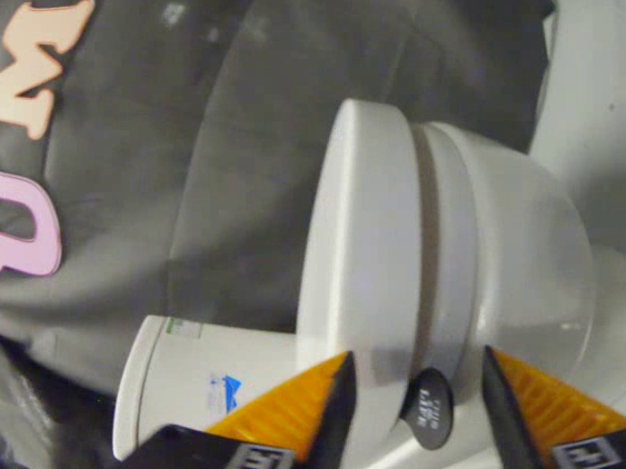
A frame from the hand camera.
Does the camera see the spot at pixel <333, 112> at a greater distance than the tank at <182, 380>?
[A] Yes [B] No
A

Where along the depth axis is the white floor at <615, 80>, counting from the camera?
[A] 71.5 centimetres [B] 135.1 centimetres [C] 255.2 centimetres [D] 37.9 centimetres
D

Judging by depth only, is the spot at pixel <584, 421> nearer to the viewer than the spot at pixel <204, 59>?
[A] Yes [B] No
A

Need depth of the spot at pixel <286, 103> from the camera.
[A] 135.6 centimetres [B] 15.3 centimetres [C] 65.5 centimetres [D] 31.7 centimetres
C

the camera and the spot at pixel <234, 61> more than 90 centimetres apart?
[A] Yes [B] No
B

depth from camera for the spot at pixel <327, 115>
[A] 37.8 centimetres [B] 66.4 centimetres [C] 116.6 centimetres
B

